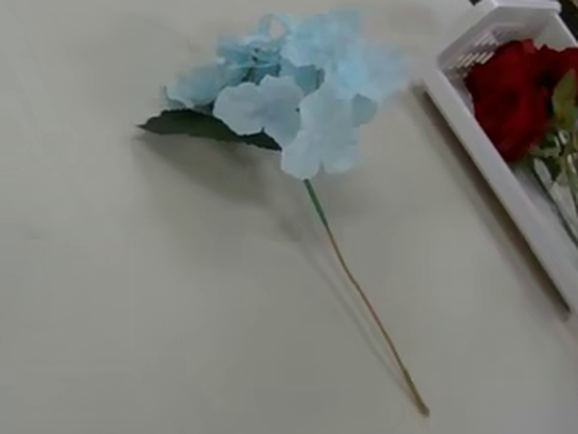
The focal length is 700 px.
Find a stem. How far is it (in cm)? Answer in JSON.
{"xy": [413, 392], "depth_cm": 51.5}
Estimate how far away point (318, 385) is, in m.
0.455
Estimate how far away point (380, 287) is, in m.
0.553
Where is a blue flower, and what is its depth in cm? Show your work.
Position in the image: (275, 105)
Opposite edges: (220, 96), (301, 117)
Span in pixels = sqrt((301 - 220)^2 + (117 - 96)^2) = 84 px
Real span ≈ 5.4 cm
Depth = focal length * real span / span in pixels = 700 * 5.4 / 84 = 45.0 cm
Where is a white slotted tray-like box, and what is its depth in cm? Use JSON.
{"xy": [444, 78], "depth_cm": 75.0}
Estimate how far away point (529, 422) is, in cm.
59.4
